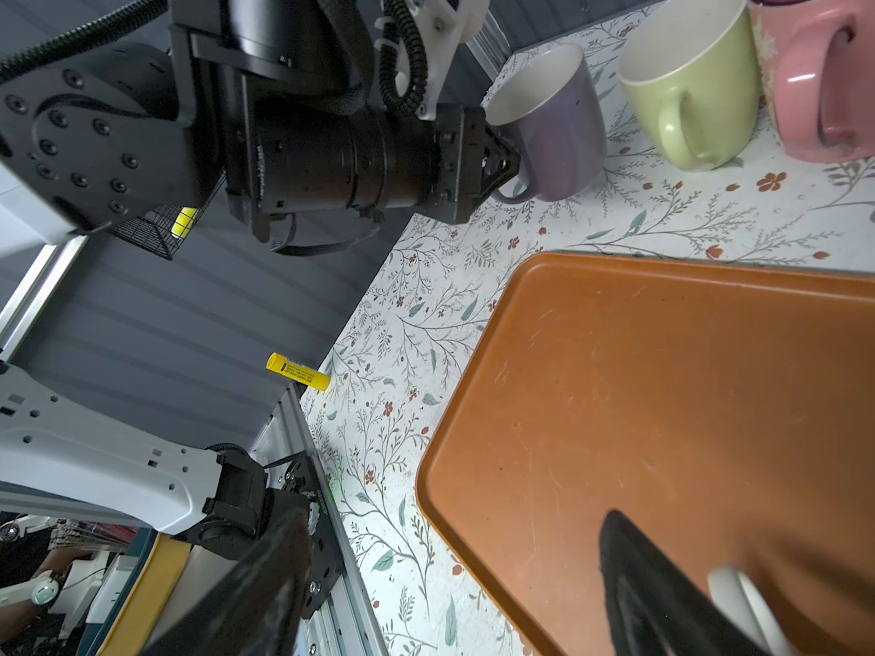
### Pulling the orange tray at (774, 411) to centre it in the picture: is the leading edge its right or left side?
left

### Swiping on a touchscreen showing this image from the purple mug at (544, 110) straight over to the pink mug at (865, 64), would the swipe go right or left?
right

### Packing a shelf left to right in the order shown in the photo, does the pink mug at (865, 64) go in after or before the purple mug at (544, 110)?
after

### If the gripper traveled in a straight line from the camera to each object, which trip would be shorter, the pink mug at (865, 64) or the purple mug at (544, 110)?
the pink mug

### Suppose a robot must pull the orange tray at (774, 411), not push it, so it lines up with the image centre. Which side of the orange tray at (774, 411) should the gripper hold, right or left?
left

